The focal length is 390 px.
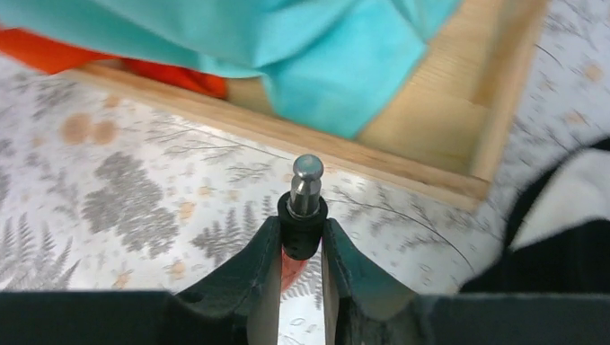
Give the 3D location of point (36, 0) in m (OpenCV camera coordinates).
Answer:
(-0.151, -0.097, 0.218)

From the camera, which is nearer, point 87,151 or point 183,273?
point 183,273

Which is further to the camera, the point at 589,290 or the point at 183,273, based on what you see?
the point at 183,273

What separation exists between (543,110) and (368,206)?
0.177 meters

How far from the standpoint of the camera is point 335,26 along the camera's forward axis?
0.372m

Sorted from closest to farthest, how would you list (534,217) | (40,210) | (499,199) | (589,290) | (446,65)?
(589,290)
(534,217)
(499,199)
(446,65)
(40,210)

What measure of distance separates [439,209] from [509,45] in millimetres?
144

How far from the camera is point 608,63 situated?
34.2cm

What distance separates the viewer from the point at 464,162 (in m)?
0.338

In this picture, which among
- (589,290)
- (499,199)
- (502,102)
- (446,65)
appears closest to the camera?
(589,290)

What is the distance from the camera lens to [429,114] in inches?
14.08

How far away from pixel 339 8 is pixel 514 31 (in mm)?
167

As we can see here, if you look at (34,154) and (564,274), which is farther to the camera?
(34,154)

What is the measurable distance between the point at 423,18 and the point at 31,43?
354mm

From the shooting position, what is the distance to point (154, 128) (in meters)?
0.424

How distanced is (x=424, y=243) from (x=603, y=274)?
4.98 inches

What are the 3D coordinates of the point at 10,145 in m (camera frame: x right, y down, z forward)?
(-0.353, -0.032, 0.460)

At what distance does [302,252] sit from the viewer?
0.145 m

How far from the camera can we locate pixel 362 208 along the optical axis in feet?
1.165

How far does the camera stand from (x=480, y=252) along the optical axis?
325mm

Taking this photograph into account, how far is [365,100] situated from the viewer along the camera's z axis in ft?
1.198

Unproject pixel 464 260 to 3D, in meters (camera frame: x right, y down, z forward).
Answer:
(0.135, 0.075, 0.326)

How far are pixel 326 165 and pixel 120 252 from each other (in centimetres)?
22.8
